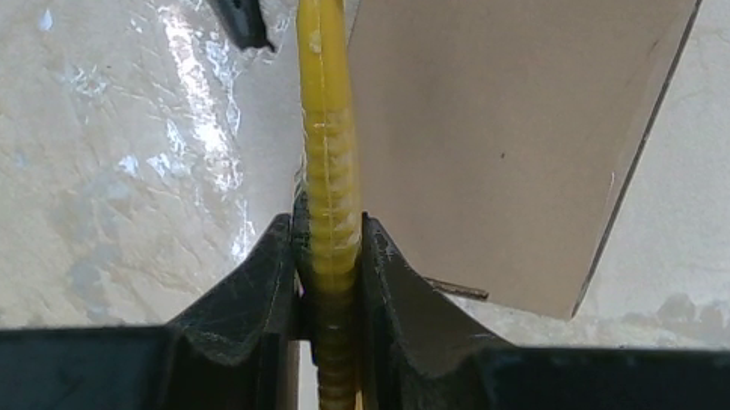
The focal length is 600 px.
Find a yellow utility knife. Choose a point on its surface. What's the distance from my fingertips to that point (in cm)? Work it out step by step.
Where the fingertips would meet: at (330, 230), depth ~ 14.9 cm
Yellow utility knife: at (328, 121), depth ~ 10.0 cm
Forward = object depth - fingertip depth = 10.0 - 14.9 = -4.9 cm
Right of the fingertips ~ 0.0 cm
Down from the fingertips ~ -2.4 cm
Distance = sqrt(forward**2 + right**2 + down**2) = sqrt((-4.9)**2 + 0.0**2 + (-2.4)**2) = 5.5 cm
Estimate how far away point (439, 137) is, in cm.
25.0
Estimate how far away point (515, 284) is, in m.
0.266
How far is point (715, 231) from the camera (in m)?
0.293
